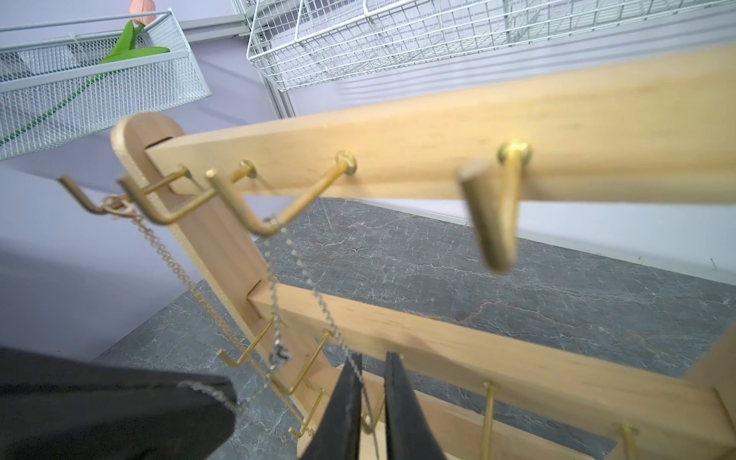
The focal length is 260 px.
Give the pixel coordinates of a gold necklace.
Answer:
(176, 268)

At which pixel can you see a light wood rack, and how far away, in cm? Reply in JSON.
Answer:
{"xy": [438, 131], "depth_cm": 5.5}

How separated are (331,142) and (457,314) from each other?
0.31 meters

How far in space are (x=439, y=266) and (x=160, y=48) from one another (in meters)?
0.51

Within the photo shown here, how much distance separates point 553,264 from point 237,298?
37.9 centimetres

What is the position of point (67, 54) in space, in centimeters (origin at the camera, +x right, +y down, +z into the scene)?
(-42.2, -21.9, 35.8)

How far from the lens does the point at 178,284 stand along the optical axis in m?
0.53

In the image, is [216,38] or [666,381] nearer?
[666,381]

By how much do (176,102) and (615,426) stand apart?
505 millimetres

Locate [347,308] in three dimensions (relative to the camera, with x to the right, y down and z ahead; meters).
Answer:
(-0.012, 0.041, 0.134)

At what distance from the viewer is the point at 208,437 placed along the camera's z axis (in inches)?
2.89

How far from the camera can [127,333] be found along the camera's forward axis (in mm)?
480

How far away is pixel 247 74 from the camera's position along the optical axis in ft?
1.86

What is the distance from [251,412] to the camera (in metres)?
0.29

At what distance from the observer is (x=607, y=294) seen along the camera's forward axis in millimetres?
296

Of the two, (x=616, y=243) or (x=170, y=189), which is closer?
(x=170, y=189)

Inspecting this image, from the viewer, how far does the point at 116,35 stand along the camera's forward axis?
0.38 metres

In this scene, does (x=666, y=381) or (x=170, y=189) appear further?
(x=170, y=189)

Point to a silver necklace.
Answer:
(278, 354)

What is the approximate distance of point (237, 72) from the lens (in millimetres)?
550
